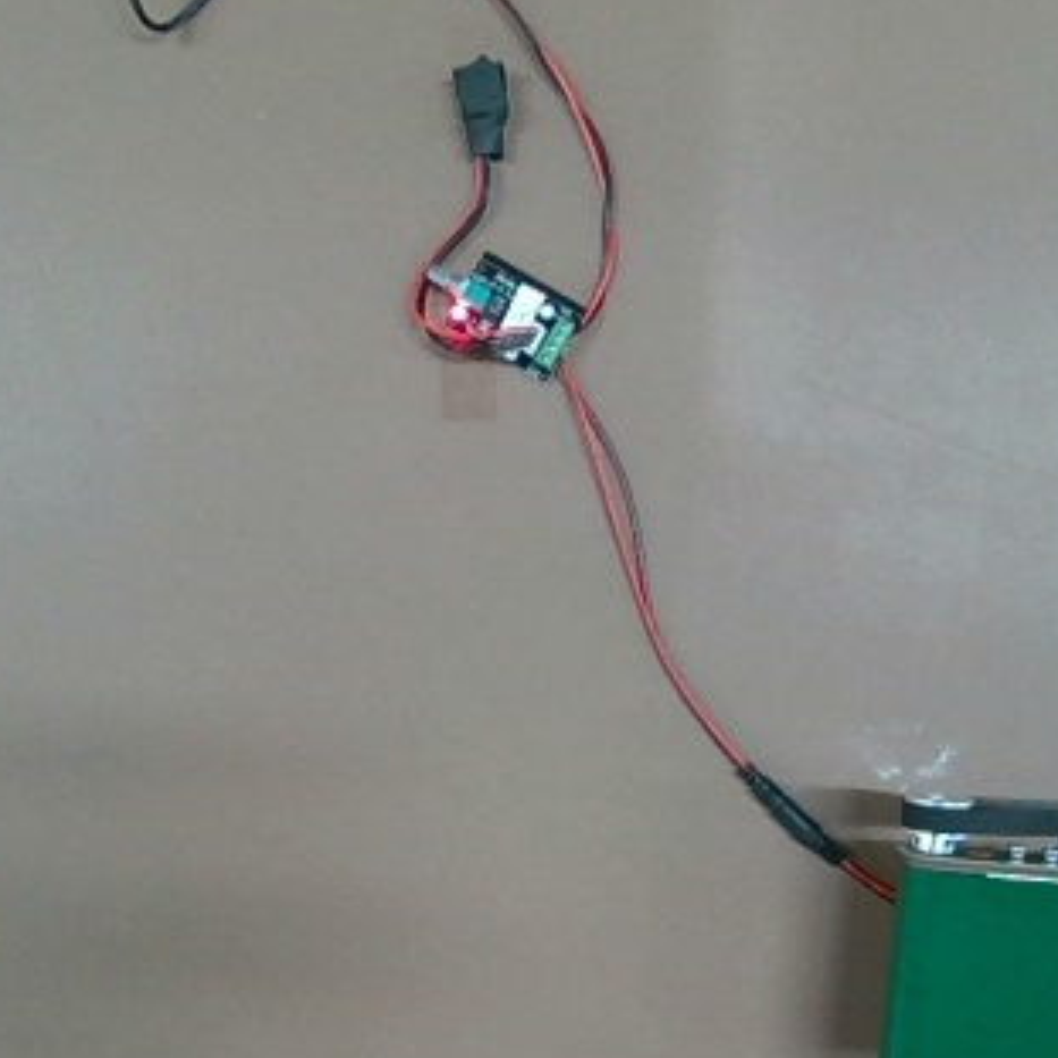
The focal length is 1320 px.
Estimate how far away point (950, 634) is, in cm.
57.1
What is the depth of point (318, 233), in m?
0.55
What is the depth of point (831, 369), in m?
0.56
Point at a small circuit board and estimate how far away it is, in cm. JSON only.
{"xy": [525, 318], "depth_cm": 54.9}
